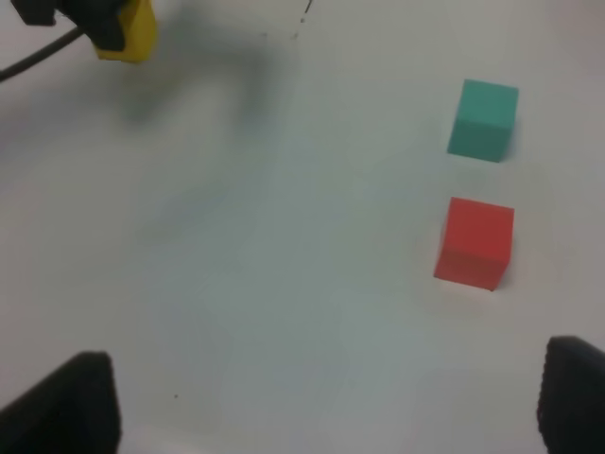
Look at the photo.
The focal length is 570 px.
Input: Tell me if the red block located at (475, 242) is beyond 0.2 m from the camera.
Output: yep
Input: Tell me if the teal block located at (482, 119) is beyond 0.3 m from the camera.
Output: yep
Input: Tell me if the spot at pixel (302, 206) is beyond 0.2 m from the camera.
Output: yep
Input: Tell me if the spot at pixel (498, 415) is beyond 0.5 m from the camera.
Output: nope
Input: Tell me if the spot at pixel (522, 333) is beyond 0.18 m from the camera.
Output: yep
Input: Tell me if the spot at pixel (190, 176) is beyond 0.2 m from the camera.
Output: yep
